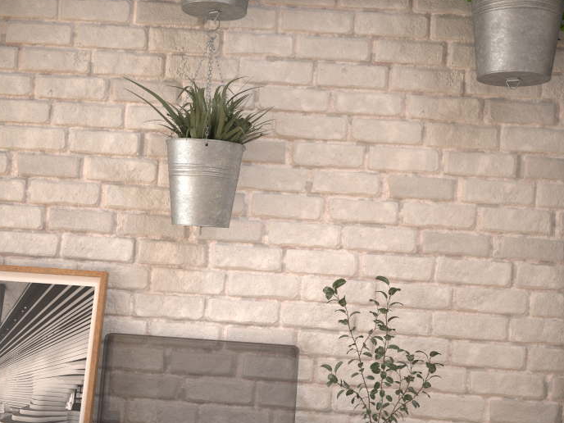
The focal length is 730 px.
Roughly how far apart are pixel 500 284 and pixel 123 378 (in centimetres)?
102

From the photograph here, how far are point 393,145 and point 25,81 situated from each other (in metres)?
1.01

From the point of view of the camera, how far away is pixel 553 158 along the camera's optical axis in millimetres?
1905

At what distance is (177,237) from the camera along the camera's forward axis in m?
1.94

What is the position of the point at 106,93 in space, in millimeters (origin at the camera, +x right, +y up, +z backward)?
(-473, 319, -1955)

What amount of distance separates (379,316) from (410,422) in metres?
0.29

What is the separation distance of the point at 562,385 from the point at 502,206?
0.49 m

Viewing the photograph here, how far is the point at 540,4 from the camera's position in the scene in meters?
1.65

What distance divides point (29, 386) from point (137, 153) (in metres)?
0.66

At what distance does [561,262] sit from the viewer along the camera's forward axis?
6.23ft

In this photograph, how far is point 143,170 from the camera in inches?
76.6

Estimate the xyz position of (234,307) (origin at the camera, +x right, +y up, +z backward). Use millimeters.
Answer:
(-125, -256, -1926)

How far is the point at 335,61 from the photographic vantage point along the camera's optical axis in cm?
193

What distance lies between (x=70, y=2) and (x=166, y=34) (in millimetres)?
275

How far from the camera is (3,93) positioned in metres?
1.97

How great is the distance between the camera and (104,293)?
74.0 inches

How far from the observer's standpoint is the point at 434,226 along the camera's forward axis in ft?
6.28

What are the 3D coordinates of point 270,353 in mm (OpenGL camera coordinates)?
(-31, -374, -1908)
